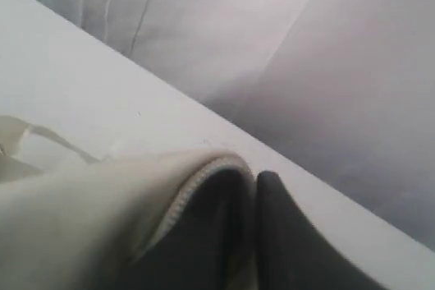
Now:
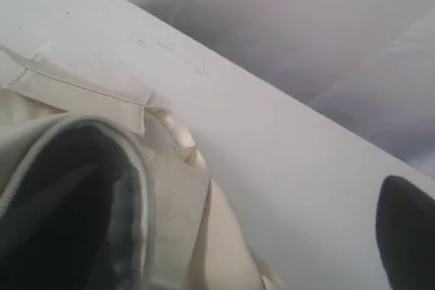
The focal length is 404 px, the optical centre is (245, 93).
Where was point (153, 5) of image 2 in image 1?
[214, 103]
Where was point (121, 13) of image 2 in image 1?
[187, 113]
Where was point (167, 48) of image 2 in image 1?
[229, 149]
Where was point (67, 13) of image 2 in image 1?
[137, 113]
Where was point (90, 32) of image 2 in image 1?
[157, 132]
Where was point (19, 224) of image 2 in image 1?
on the gripper
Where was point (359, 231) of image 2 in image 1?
out of view
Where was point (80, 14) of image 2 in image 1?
[148, 113]
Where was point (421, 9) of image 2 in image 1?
out of view
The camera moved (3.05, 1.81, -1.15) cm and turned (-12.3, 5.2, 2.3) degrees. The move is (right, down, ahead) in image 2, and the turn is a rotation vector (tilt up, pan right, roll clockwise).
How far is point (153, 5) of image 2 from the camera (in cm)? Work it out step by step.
Same point in image 1: (214, 103)
Lens distortion: small
Corrected for the turn = (214, 103) rotated by (12.3, -5.2, -2.3) degrees = (174, 17)
Disparity in x = 174 - 153 = 21 px
Pixels from centre = 174 - 245 = -71 px
Depth = (focal length * move right - pixels from centre * move ahead) / disparity = (404 * 3.05 - (-71) * (-1.15)) / 21 = (1232.2 - 81.65) / 21 = 1150.55 / 21 = 54.8 cm
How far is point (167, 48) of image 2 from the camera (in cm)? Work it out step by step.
Same point in image 1: (229, 149)
Lens distortion: small
Corrected for the turn = (229, 149) rotated by (12.3, -5.2, -2.3) degrees = (193, 63)
Disparity in x = 193 - 167 = 26 px
Pixels from centre = 193 - 245 = -52 px
Depth = (focal length * move right - pixels from centre * move ahead) / disparity = (404 * 3.05 - (-52) * (-1.15)) / 26 = (1232.2 - 59.8) / 26 = 1172.4 / 26 = 45.1 cm
